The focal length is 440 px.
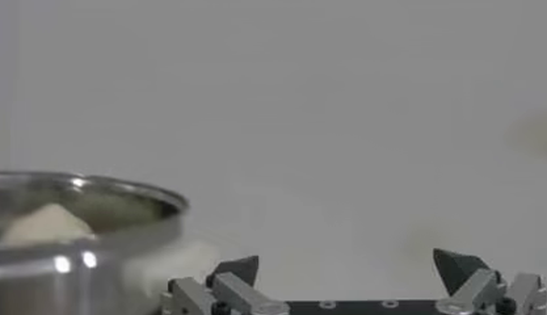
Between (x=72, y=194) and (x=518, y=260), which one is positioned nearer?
(x=72, y=194)

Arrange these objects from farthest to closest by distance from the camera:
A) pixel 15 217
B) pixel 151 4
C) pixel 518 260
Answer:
pixel 151 4 → pixel 518 260 → pixel 15 217

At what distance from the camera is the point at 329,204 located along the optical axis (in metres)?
0.640

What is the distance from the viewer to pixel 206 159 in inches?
26.77

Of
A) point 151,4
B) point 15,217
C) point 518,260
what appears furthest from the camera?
point 151,4

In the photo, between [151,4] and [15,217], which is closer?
[15,217]

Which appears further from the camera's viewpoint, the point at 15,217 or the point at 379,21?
the point at 379,21

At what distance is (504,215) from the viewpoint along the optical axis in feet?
1.909

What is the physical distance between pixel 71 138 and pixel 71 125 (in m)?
0.021

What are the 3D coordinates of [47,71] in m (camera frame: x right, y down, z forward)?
(-0.358, -0.138, 0.749)

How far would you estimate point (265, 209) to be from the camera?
2.189 ft

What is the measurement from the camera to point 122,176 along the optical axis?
71.1cm

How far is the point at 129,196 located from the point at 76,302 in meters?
0.207

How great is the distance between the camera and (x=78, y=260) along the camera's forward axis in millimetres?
269

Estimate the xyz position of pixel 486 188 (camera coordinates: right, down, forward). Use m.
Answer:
(0.303, 0.044, 0.587)

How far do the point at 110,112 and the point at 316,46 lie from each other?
34.0 cm

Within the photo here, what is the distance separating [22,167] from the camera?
75.7cm

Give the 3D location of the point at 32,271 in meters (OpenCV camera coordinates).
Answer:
(-0.129, 0.061, 0.253)

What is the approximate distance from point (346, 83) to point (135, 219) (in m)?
0.344

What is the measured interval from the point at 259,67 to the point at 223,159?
0.148m

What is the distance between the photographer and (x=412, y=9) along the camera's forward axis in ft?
1.982

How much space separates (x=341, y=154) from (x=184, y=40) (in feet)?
0.980

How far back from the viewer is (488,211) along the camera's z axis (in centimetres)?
58.7
